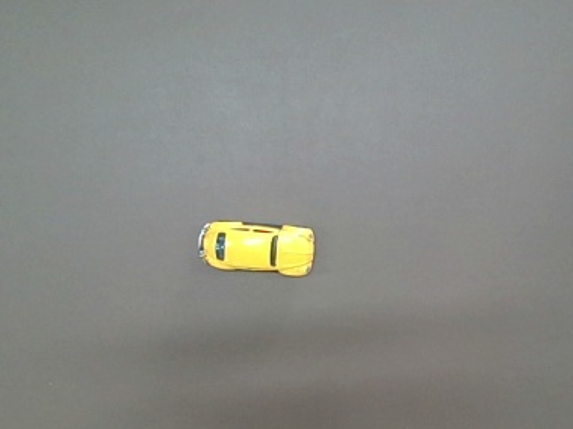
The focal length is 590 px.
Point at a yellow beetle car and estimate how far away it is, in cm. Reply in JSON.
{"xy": [232, 246], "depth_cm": 55.1}
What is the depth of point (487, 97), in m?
0.564
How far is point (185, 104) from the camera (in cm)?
55.8
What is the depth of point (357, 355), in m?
0.600
